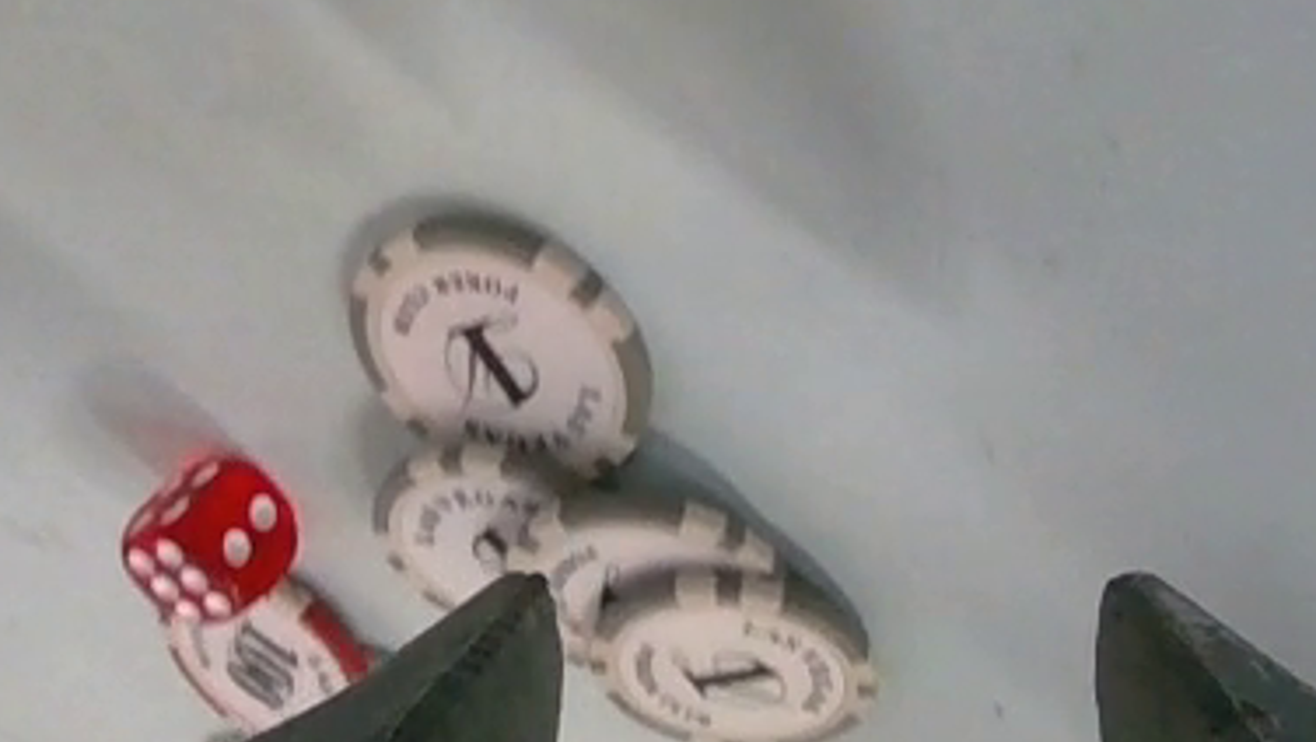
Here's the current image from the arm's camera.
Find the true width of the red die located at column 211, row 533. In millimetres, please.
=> Roughly 23 mm.
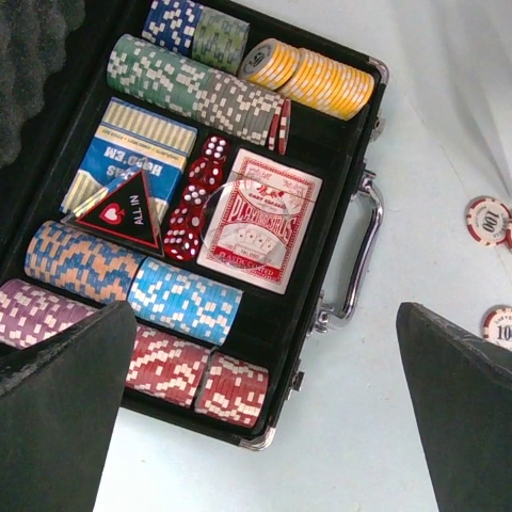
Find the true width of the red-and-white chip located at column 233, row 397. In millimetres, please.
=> Roughly 38 mm.
